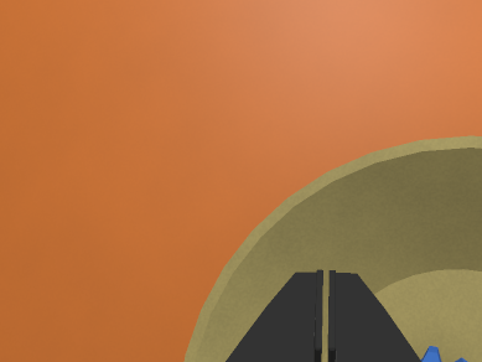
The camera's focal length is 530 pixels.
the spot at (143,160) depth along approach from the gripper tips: 3.3 inches
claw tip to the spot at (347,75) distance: 3.6 inches
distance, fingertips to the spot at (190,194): 3.5 inches
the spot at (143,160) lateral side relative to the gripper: Left
